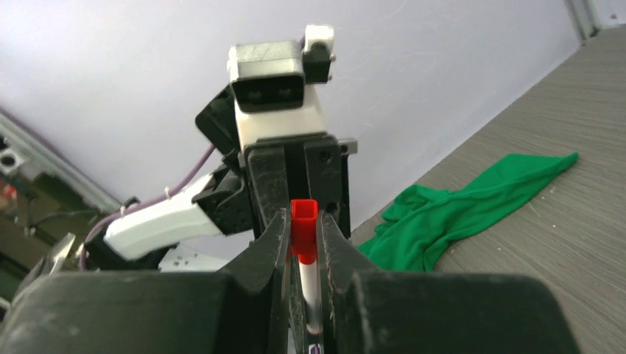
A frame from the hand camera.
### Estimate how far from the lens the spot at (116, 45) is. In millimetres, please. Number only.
570

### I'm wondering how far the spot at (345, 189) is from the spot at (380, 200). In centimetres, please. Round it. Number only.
59

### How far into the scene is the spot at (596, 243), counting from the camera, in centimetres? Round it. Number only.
37

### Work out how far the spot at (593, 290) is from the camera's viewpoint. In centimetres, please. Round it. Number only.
34

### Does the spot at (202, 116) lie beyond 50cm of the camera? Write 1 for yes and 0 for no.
0

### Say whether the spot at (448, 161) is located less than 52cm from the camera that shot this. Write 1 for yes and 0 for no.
0

